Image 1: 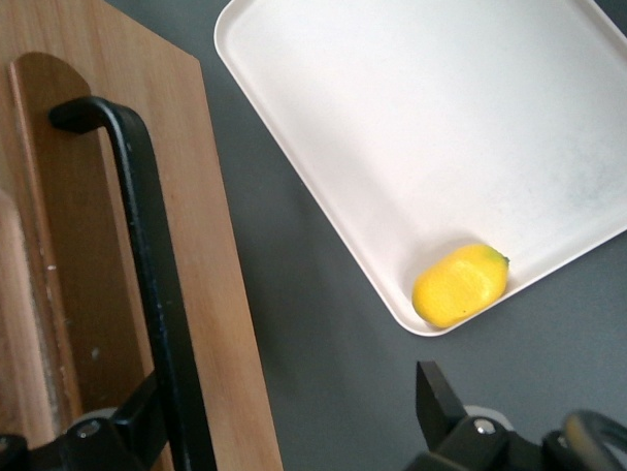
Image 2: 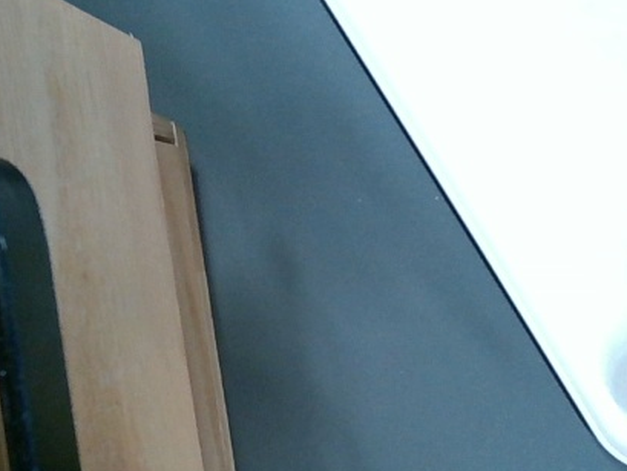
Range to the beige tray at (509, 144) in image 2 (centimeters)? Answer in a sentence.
The depth is 34.1 centimetres.
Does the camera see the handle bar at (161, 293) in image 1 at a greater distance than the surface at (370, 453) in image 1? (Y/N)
N
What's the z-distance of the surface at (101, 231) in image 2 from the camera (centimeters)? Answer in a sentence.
That's 20.4 centimetres.
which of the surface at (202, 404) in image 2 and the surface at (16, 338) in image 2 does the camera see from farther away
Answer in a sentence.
It's the surface at (202, 404) in image 2.
